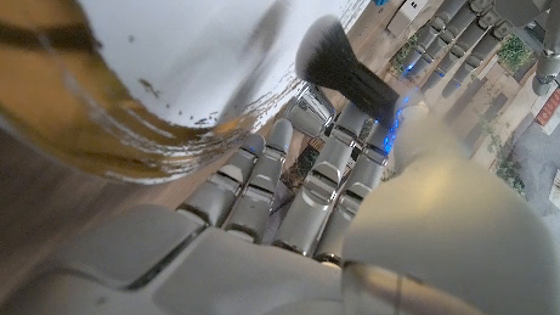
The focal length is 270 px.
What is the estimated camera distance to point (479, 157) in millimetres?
701

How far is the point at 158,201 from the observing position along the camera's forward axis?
0.179 metres

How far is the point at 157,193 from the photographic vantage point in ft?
0.559

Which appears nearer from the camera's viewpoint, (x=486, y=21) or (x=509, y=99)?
(x=486, y=21)

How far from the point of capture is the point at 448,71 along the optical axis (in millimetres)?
361

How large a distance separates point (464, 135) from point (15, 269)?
87.0cm

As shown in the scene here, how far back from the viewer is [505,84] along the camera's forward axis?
0.778 meters

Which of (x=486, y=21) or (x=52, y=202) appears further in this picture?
(x=486, y=21)

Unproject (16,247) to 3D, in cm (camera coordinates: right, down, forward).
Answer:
(-8.8, 2.8, 9.8)

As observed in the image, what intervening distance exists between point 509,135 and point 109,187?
3.177ft

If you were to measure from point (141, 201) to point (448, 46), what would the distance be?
39.0cm

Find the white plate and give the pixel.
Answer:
(143, 37)

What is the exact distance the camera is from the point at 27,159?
0.261 feet

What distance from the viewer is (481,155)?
704 millimetres

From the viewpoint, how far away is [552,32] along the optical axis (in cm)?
25.7

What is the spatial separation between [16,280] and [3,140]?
0.070m

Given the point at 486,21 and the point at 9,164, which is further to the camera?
the point at 486,21

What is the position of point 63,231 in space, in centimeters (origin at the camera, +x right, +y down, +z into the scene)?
(-8.5, 2.8, 11.4)
